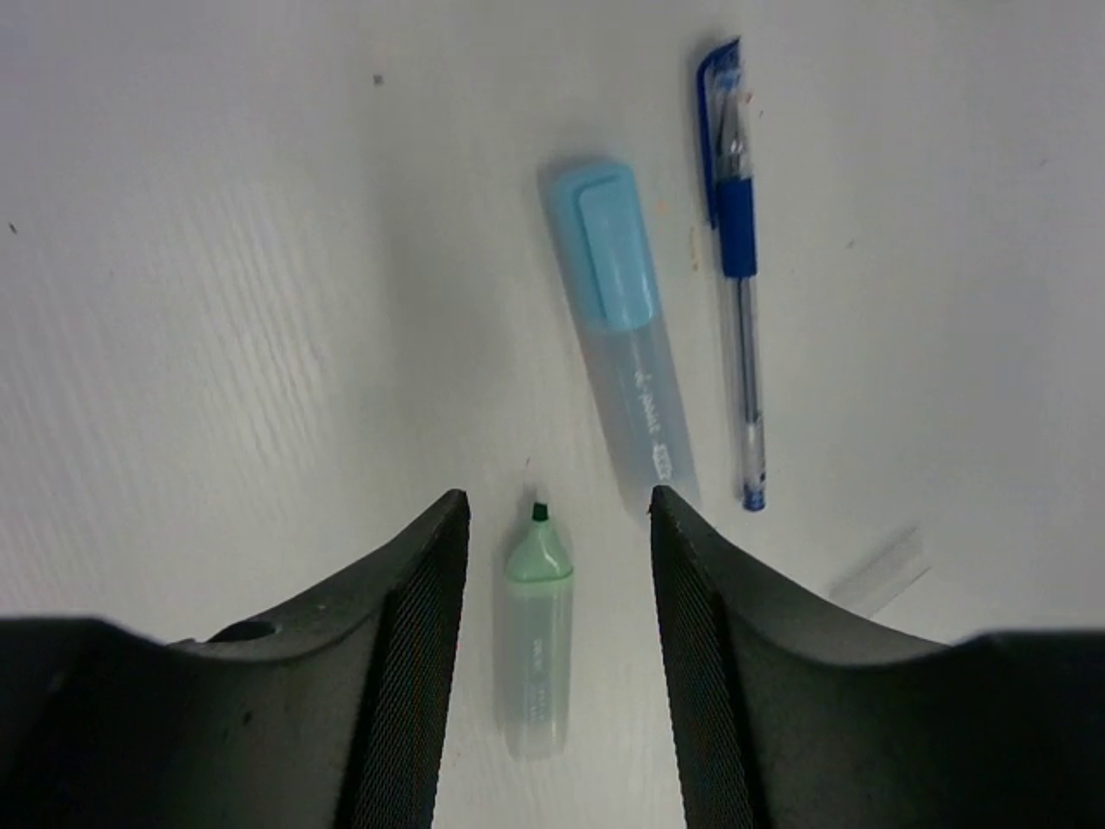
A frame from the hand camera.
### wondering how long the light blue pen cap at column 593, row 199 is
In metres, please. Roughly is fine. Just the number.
0.05

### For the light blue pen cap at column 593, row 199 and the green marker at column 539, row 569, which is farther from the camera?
green marker

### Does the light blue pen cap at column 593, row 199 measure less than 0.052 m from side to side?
yes

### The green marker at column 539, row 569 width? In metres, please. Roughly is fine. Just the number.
0.02

